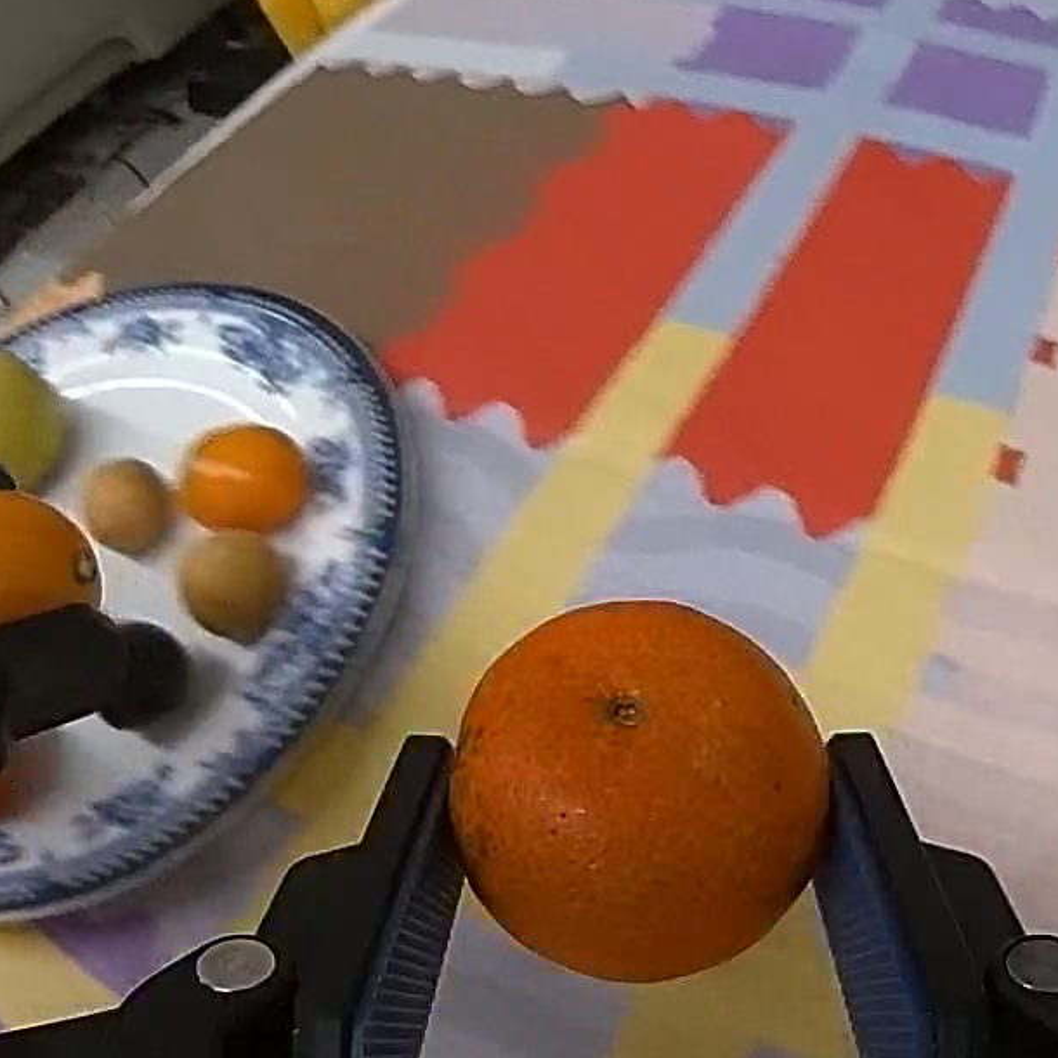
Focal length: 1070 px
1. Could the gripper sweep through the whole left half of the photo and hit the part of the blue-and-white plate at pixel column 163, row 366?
yes
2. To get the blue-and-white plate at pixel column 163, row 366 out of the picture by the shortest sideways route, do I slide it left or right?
left
